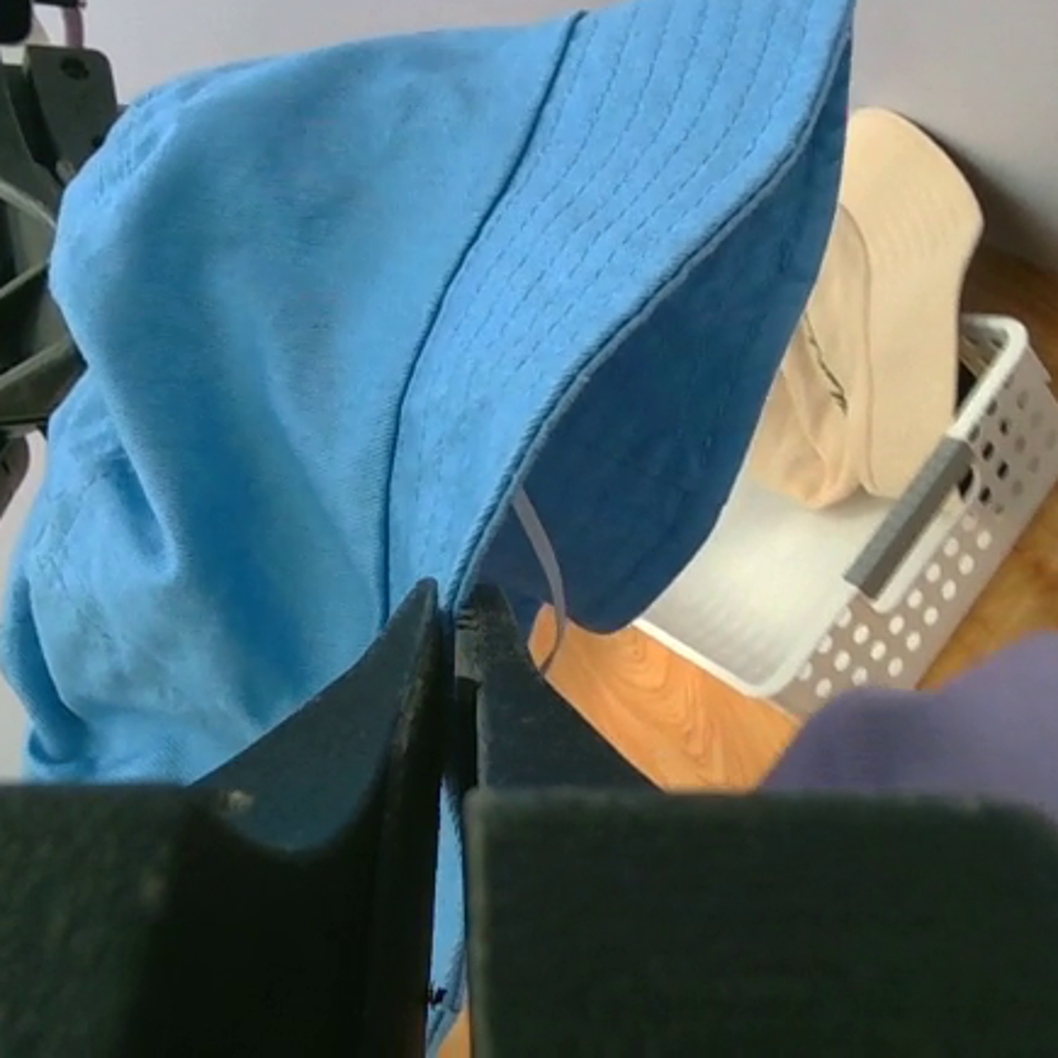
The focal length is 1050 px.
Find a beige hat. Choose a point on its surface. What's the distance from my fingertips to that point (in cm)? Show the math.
Where the fingertips would meet: at (460, 605), depth ≈ 14.9 cm
Beige hat: at (859, 402), depth ≈ 54.4 cm
Ahead = object depth - fingertip depth = 54.4 - 14.9 = 39.5 cm
Right of the fingertips ≈ 19.2 cm
Down from the fingertips ≈ -5.3 cm
Total distance = √(ahead² + right² + down²) = √(39.5² + 19.2² + (-5.3)²) = 44.2 cm
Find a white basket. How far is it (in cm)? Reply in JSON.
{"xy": [874, 565], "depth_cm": 45.0}
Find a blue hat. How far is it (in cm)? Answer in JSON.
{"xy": [439, 249], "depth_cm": 16.3}
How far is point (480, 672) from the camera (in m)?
0.105
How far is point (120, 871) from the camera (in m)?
0.033
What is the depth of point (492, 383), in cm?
14.2
